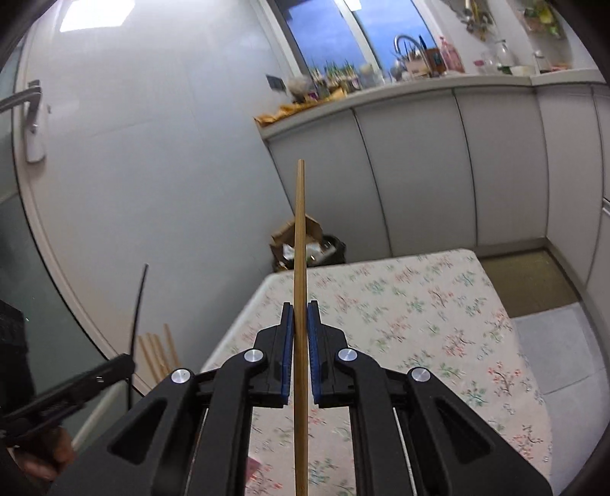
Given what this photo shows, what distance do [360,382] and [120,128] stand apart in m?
0.68

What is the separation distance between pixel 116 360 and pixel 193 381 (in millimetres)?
140

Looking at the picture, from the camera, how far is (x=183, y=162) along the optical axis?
583 mm

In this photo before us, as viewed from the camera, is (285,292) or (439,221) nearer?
(285,292)

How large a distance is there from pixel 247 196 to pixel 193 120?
1.108ft

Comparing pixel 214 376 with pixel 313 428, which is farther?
pixel 313 428

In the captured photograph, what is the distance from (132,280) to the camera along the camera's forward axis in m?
0.44

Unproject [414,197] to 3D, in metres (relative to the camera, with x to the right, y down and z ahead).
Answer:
(0.445, -0.219, 0.828)

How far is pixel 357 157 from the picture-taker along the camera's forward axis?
84.0 centimetres

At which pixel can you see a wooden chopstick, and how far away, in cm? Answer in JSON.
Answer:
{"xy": [300, 267], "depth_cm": 12.9}

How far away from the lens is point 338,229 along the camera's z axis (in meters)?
1.03

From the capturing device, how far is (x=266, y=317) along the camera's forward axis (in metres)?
0.53

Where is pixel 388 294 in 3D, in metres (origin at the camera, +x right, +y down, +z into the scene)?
(0.184, 0.087, 0.463)

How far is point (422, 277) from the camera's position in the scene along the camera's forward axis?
46.2cm

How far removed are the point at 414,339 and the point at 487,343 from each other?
131 millimetres

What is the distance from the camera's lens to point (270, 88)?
102.2 cm

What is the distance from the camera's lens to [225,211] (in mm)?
724

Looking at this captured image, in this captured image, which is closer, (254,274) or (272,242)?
(254,274)
